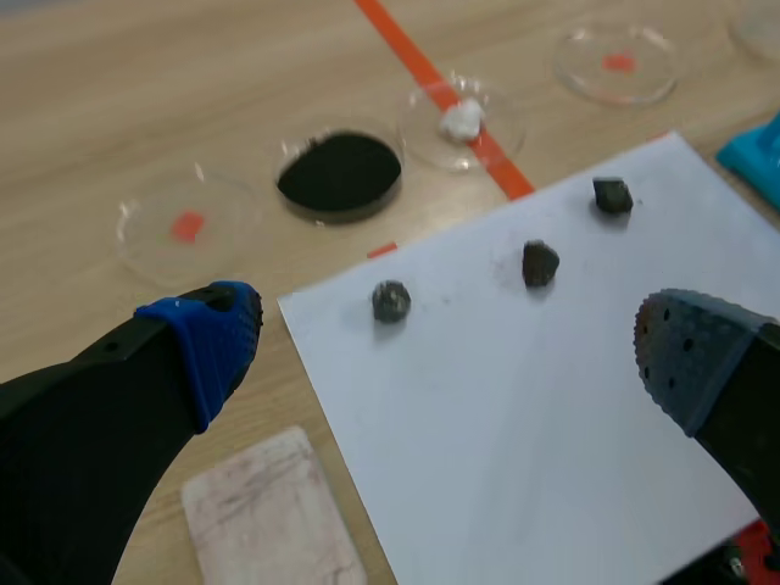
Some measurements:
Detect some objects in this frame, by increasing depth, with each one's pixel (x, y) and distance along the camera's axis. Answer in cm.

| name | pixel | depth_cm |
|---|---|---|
| blue plastic object | [690, 345] | 9.1 |
| blue plastic object | [216, 327] | 9.8 |
| white paper sheet | [486, 406] | 24.7 |
| dark rock | [391, 301] | 25.3 |
| dark rock | [540, 265] | 26.8 |
| dark rock | [612, 195] | 29.2 |
| petri dish | [180, 228] | 30.3 |
| black powder | [346, 174] | 31.9 |
| white cotton ball | [462, 122] | 33.0 |
| petri dish | [502, 135] | 33.9 |
| petri dish | [611, 63] | 37.5 |

